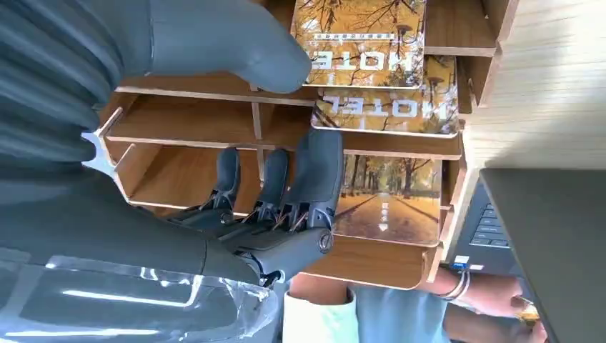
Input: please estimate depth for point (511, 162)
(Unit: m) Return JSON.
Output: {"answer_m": 0.286}
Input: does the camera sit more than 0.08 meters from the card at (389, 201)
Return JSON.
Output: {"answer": true}
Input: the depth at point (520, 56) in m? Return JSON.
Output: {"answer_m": 0.207}
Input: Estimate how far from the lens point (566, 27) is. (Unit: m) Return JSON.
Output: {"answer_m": 0.187}
